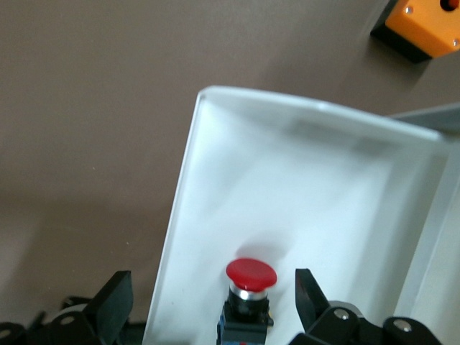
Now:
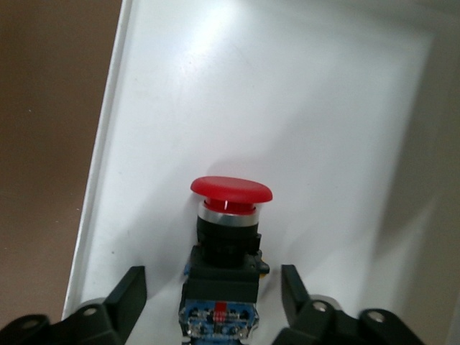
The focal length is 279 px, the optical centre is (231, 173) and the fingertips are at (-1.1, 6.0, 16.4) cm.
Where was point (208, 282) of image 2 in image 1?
[235, 331]
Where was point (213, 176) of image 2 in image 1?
[239, 260]
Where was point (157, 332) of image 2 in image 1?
out of view
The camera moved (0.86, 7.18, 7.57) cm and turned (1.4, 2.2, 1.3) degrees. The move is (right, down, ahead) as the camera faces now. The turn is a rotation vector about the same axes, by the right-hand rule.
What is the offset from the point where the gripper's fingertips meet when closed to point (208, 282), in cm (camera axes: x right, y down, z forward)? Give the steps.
In image 1: (235, 331)
Lens distortion: small
Corrected for the turn = (235, 331) rotated by (-1.4, -2.2, -1.3) degrees = (228, 340)
Disparity in y = 340 - 282 = 58 px
Pixels from centre = 340 - 173 = 167 px
Depth = (focal length * move down - pixels from centre * move ahead) / disparity = (279 * 7.18 - 167 * 7.57) / 58 = (2003.22 - 1264.19) / 58 = 739.03 / 58 = 12.7 cm
Right of the camera = (x - centre x) * depth / focal length = (208 - 231) * 12.7 / 279 = -1.0 cm
Down from the camera = (y - centre y) * depth / focal length = (282 - 173) * 12.7 / 279 = 5.0 cm
Offset = (right, down, depth) - fingertips = (-1.0, 5.0, 12.7) - (-1.1, 6.0, 16.4) = (0.1, -1.0, -3.7) cm
Between the fingers? maybe
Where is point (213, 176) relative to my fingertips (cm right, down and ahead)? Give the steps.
In image 1: (239, 260)
Lens distortion: small
Corrected for the turn = (239, 260) rotated by (-1.4, -2.2, -1.3) degrees = (230, 267)
Disparity in y = 267 - 176 = 91 px
Pixels from centre = 267 - 173 = 94 px
Depth = (focal length * move down - pixels from centre * move ahead) / disparity = (279 * 7.18 - 94 * 7.57) / 91 = (2003.22 - 711.58) / 91 = 1291.64 / 91 = 14.2 cm
Right of the camera = (x - centre x) * depth / focal length = (213 - 231) * 14.2 / 279 = -0.9 cm
Down from the camera = (y - centre y) * depth / focal length = (176 - 173) * 14.2 / 279 = 0.2 cm
Offset = (right, down, depth) - fingertips = (-0.9, 0.2, 14.2) - (-1.1, 6.0, 16.4) = (0.2, -5.8, -2.2) cm
Between the fingers? no
